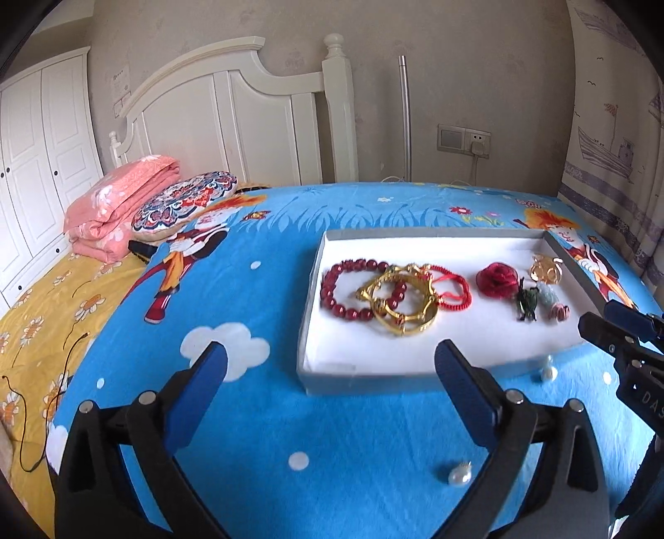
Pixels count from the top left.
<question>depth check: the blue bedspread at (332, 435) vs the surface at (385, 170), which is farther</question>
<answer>The surface at (385, 170)</answer>
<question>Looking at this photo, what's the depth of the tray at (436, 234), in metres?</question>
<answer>Approximately 0.263 metres</answer>
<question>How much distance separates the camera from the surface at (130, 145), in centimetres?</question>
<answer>Approximately 100.0 centimetres</answer>
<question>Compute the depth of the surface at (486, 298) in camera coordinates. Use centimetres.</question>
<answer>Approximately 20.8 centimetres</answer>
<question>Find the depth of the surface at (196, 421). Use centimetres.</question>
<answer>Approximately 7.2 centimetres</answer>
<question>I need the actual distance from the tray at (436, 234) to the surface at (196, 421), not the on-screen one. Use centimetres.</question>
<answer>Approximately 27.0 centimetres</answer>
